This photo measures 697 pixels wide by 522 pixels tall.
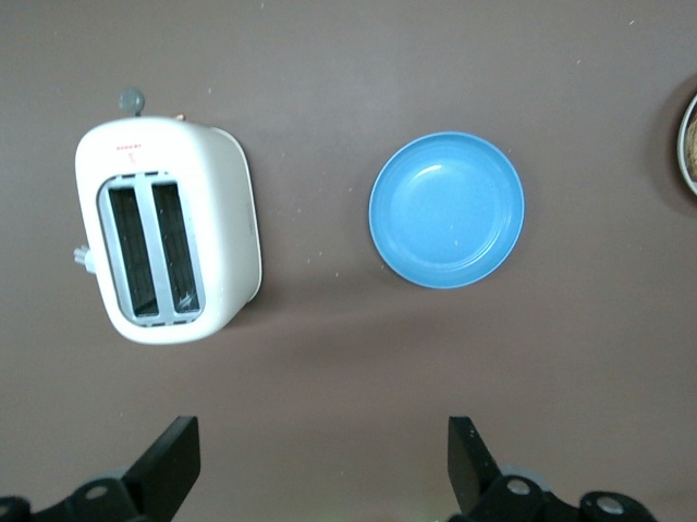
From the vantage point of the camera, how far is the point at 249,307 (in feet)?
1.923

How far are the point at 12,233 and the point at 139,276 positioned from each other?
0.892ft

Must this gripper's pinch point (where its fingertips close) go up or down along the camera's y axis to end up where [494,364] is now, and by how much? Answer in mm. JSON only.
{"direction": "down", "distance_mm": 81}

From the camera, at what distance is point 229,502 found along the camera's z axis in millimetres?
651

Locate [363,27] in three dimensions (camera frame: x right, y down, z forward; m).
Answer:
(0.014, -0.292, 0.515)

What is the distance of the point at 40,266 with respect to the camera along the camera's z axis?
57.2cm

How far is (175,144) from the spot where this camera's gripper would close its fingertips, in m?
0.321

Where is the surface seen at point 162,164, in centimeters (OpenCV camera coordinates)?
(-17.5, -9.3, 38.8)

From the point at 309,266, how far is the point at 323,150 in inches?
6.10

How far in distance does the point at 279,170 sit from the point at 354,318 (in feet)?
0.736

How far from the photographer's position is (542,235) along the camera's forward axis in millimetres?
568

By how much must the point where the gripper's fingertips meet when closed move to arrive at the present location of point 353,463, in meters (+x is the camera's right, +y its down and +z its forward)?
(0.012, 0.239, 0.473)

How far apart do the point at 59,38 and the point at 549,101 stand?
61.6 cm

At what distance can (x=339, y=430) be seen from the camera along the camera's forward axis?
62.6cm

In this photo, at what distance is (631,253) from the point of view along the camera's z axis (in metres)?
0.573

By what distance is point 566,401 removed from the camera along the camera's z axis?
618mm

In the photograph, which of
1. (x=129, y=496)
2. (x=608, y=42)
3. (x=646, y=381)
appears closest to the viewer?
(x=129, y=496)

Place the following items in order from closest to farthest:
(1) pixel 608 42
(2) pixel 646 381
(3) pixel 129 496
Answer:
(3) pixel 129 496 → (1) pixel 608 42 → (2) pixel 646 381

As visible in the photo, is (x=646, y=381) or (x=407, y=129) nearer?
(x=407, y=129)

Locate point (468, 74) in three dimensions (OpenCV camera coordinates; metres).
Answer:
(0.146, -0.240, 0.526)

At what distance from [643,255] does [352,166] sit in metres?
0.416

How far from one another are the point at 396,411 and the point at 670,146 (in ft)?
1.688

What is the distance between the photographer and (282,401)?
61.6 cm

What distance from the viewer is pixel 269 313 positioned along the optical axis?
58.8cm

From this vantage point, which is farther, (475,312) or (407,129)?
(475,312)

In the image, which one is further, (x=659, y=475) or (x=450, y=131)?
(x=659, y=475)

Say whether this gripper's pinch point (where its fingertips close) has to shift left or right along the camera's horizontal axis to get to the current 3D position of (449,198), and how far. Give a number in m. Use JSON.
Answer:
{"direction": "right", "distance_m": 0.137}
